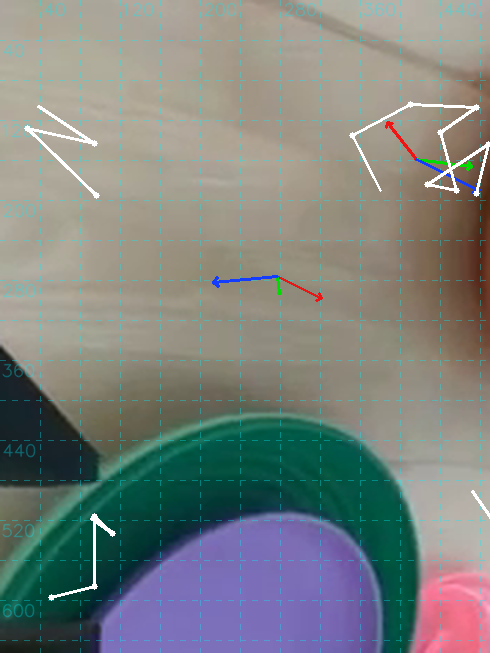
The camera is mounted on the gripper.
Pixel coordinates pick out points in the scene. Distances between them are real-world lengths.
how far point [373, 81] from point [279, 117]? about 5.2cm
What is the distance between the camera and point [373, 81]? about 40.7cm
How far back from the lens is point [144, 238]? about 35.4cm
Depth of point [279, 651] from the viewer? about 41.7cm
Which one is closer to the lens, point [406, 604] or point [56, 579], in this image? point [56, 579]
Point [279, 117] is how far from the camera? about 38.2cm
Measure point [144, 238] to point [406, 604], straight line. about 23.1cm
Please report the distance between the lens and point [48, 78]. about 31.9cm
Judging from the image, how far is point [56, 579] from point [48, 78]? about 17.4cm
